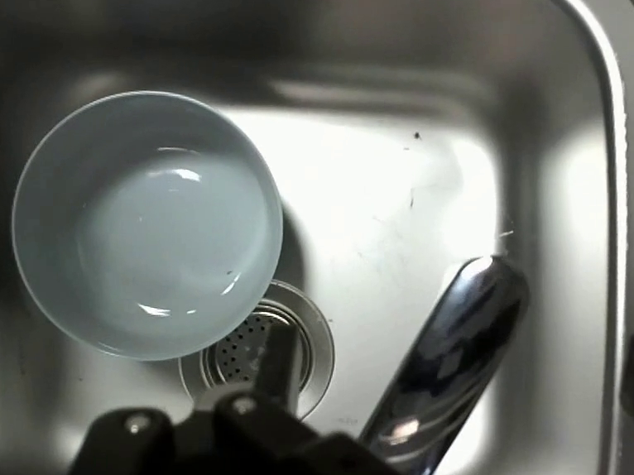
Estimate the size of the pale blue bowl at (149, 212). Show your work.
Real span ≈ 18.1 cm
Edge pixels: (23, 172), (270, 278)
Span in pixels = √((270 - 23)² + (278 - 172)²) = 269 px
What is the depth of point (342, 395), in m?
0.475
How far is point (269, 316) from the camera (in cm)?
47.7
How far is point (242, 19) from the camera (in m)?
0.431
